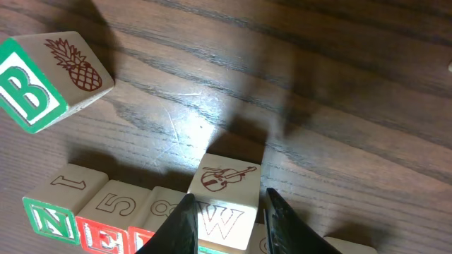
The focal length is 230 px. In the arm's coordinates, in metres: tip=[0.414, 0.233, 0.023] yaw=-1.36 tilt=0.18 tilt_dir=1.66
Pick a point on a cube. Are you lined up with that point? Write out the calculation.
Cube: at (57, 200)
Spot straight below the gripper: (223, 210)
Gap right in the picture: about -0.090 m
Gap up in the picture: about -0.014 m (as if seen from straight overhead; perspective puts the point's pixel above the landing spot)
Picture right, in the arm's axes = (cos(yaw), sin(yaw)) = (cos(-1.36), sin(-1.36)) = (0.209, -0.978)
Picture up, in the arm's axes = (-sin(yaw), cos(yaw)) = (0.978, 0.209)
Move = gap right * picture right + gap up * picture up = -0.090 * (0.209, -0.978) + (-0.014) * (0.978, 0.209) = (-0.033, 0.085) m
New position = tip + move = (0.414, 0.233) + (-0.033, 0.085) = (0.381, 0.318) m
Length of the move = sqrt((-0.033)^2 + 0.085^2) = 0.091 m
Lined up (within 0.02 m)? 0.091 >= 0.02, so no
